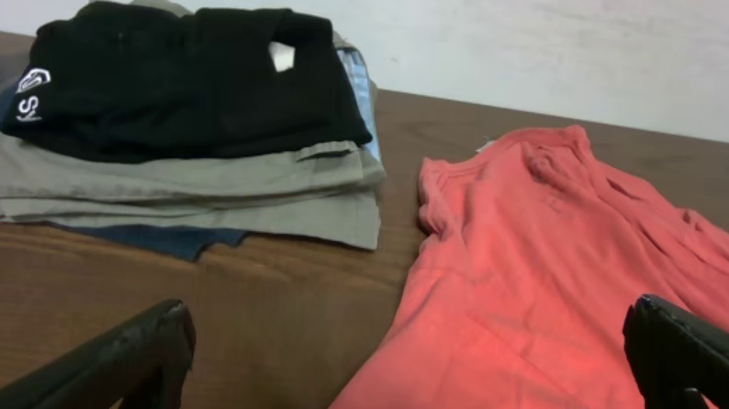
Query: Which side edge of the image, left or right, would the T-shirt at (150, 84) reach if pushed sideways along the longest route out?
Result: right
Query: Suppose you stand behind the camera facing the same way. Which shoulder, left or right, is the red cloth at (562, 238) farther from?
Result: left
